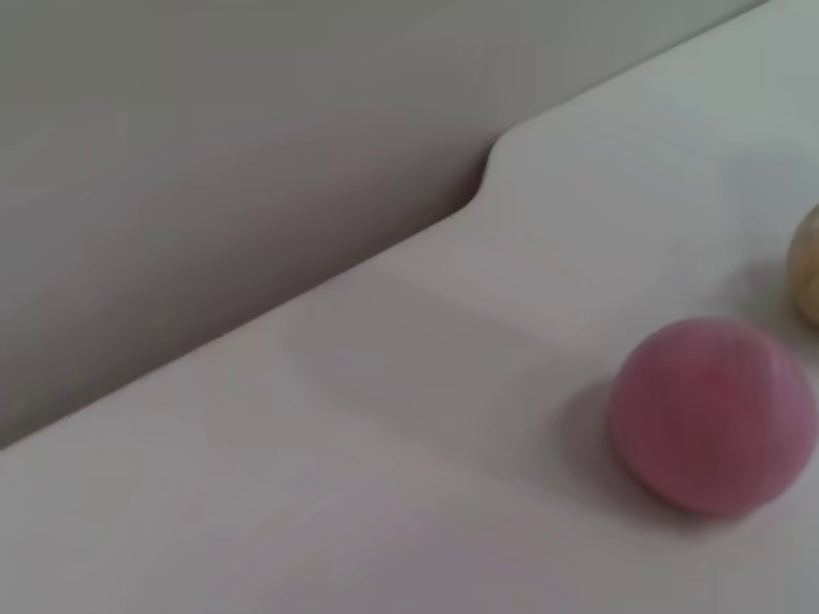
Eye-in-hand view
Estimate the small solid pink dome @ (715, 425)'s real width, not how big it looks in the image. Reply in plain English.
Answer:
The small solid pink dome @ (715, 425) is approximately 6.2 centimetres in width.
